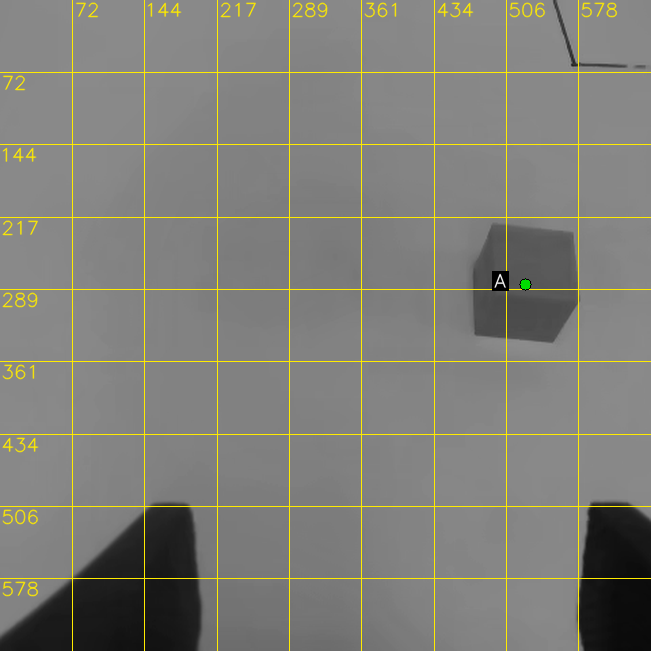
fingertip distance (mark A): 17.6 centimeters
